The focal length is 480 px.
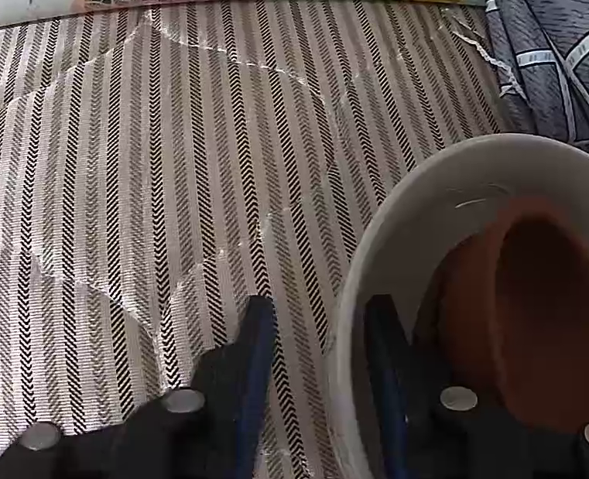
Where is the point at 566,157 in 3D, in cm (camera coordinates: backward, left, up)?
(-11.8, -7.7, 2.2)

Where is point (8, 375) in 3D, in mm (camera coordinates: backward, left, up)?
(-126, 89, -45)

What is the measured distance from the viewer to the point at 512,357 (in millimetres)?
123

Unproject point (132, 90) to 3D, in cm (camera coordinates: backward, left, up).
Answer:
(-17.0, 6.3, 5.6)

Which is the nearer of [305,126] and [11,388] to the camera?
[11,388]

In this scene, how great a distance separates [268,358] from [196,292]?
2.06 inches

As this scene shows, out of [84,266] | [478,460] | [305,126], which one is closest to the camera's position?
[478,460]

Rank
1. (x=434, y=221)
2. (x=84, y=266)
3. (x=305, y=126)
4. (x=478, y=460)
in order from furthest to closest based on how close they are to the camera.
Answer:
(x=305, y=126) → (x=84, y=266) → (x=434, y=221) → (x=478, y=460)

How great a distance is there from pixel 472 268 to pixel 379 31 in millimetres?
144

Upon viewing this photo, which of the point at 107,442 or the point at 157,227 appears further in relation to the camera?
the point at 157,227

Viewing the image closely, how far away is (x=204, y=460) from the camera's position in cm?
7.2

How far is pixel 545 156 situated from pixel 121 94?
0.150 meters

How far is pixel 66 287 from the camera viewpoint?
0.140 meters

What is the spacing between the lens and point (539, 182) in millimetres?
125

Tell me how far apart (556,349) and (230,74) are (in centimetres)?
15.2

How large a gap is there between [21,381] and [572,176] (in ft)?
0.582

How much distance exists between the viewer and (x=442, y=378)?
0.283 ft

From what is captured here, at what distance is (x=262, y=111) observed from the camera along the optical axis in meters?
0.175

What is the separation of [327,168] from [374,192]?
1.9 centimetres

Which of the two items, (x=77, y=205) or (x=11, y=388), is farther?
(x=77, y=205)

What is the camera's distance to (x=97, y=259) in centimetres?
14.5

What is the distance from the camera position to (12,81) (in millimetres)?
163

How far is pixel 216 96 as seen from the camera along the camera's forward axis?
17.4 cm
